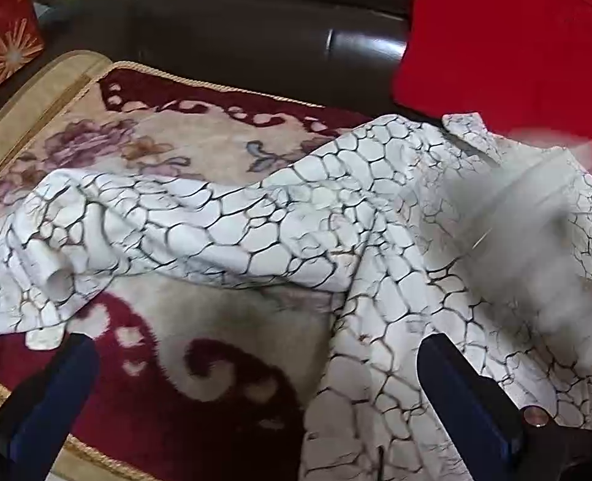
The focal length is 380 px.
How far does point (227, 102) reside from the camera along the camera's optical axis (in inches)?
19.23

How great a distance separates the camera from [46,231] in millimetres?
208

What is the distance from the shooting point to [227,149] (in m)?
0.408

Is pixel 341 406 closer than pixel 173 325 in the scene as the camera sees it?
Yes

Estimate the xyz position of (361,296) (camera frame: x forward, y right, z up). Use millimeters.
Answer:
(246, 44, -37)

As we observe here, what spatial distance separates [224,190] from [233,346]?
11.1 centimetres

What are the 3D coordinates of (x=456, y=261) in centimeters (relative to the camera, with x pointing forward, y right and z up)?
(30.8, 14.1, -1.9)

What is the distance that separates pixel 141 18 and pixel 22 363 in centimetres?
59.7

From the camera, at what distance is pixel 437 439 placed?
0.215 m

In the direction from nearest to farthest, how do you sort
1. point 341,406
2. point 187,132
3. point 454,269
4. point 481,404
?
point 481,404
point 341,406
point 454,269
point 187,132

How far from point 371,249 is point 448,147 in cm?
18.6

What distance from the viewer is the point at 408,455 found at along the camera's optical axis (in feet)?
0.687

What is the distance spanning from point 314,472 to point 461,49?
1.824ft

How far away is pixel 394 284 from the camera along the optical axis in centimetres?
26.7

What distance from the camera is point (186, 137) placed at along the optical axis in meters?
0.421

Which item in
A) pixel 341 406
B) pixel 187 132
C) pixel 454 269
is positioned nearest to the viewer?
pixel 341 406

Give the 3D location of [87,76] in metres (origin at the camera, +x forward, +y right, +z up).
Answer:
(0.482, -0.319, 0.256)

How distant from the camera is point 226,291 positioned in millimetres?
281

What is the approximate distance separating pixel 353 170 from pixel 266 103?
8.21 inches

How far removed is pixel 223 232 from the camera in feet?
0.776

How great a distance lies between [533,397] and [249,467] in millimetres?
225
